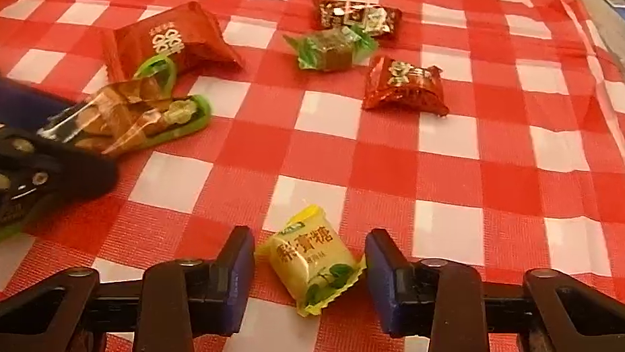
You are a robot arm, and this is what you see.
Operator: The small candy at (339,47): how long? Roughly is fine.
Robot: about 4 centimeters
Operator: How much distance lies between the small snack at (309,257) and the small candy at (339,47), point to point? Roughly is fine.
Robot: about 13 centimeters
